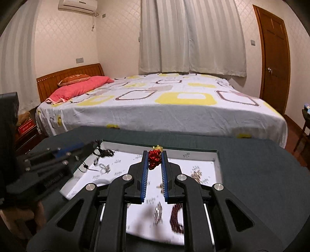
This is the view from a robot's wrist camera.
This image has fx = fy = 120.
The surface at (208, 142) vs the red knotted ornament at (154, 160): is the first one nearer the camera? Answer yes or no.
No
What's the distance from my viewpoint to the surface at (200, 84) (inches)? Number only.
32.3
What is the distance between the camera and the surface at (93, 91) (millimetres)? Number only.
1077
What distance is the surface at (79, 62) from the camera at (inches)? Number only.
59.2
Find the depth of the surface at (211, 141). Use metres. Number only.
0.366
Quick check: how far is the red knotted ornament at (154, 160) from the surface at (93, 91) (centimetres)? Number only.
120.7
